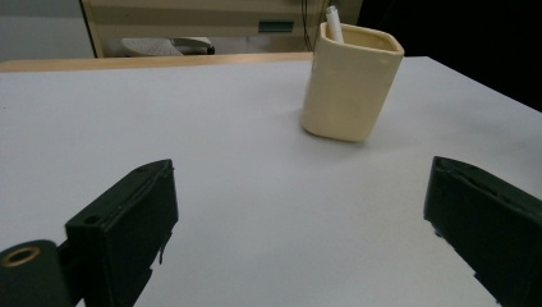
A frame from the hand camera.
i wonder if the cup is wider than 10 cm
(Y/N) N
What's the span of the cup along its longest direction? 13.2 cm or so.
